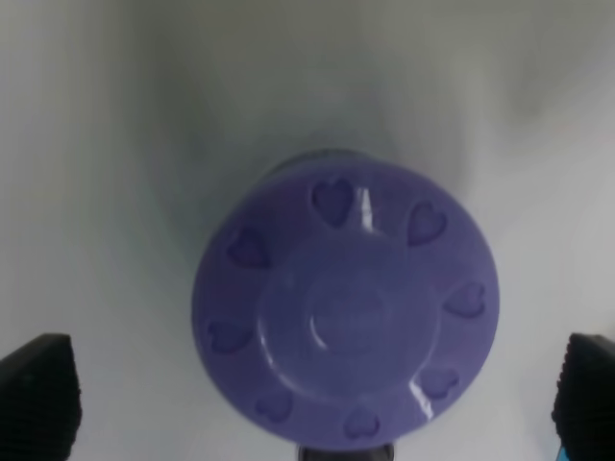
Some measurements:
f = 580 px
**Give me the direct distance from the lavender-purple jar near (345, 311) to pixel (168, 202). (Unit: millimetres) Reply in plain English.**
About 78 millimeters, straight-line.

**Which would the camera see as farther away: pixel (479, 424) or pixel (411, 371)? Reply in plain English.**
That's pixel (479, 424).

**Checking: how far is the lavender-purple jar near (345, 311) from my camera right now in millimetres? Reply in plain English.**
Roughly 133 millimeters.

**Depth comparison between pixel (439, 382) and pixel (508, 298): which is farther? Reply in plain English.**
I'd go with pixel (508, 298).

